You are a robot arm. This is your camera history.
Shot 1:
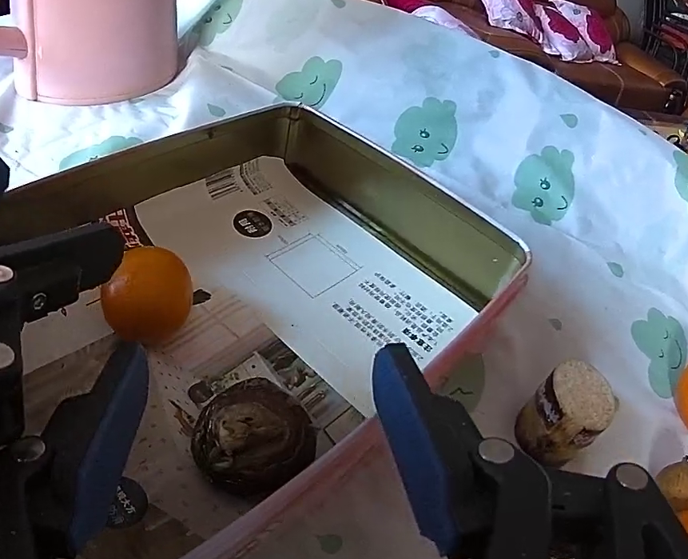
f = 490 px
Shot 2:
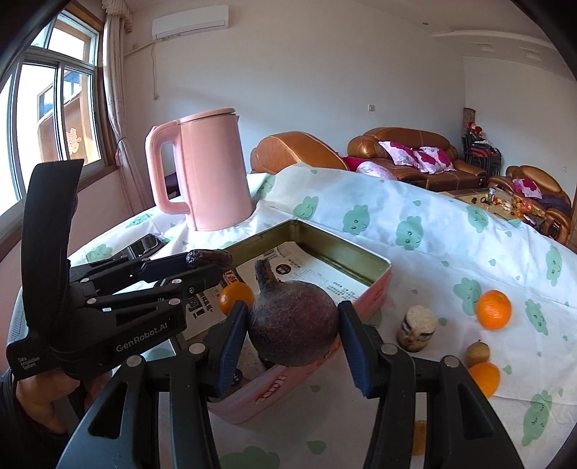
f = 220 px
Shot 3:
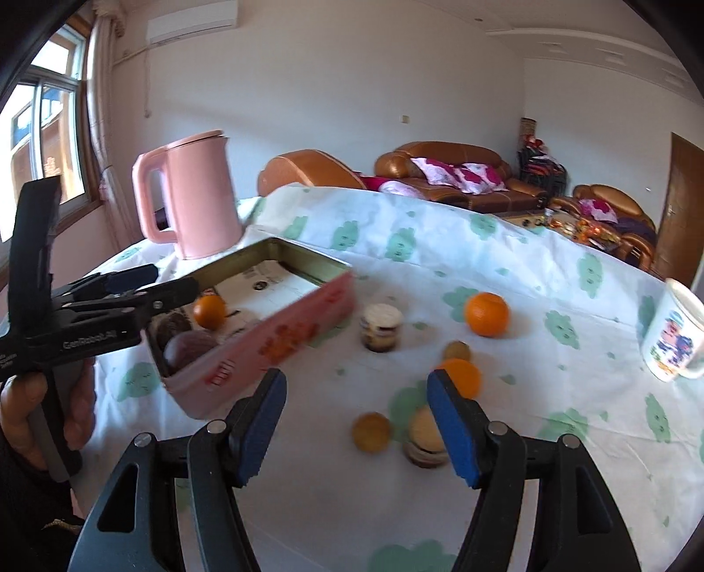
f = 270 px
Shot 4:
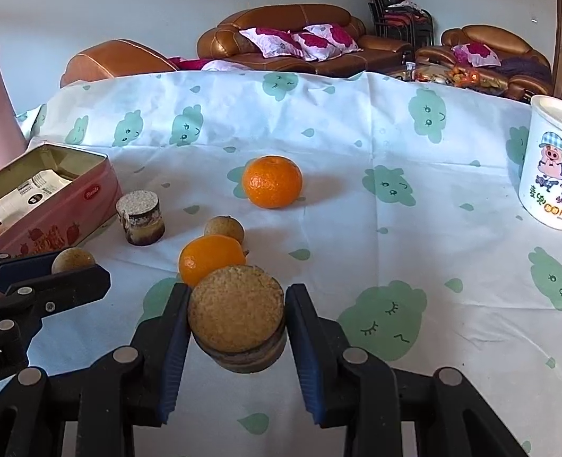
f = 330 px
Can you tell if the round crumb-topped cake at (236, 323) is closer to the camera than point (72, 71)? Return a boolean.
true
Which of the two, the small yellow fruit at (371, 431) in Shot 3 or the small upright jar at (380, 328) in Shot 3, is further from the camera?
the small upright jar
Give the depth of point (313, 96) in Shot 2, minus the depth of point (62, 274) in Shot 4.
189.6 cm
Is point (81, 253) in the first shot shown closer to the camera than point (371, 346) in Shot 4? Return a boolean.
true
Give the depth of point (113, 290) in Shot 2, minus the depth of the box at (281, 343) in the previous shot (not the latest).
-8.2 cm
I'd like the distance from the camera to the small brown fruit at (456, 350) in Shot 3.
19.9 cm
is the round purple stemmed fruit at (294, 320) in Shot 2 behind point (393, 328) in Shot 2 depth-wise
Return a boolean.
false
